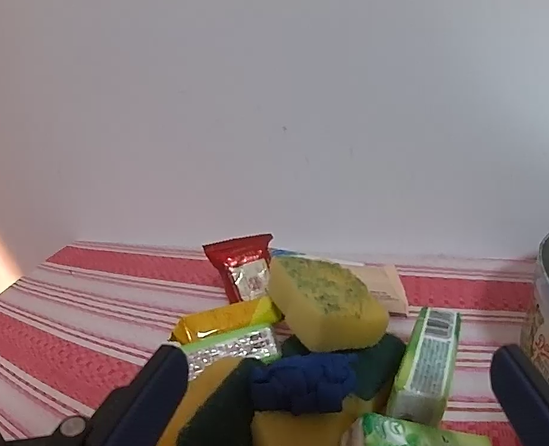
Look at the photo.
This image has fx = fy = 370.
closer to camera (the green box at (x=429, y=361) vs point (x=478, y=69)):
the green box at (x=429, y=361)
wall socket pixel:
wall socket not found
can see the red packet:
yes
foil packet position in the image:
(x=230, y=349)
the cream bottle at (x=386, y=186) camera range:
no cream bottle in view
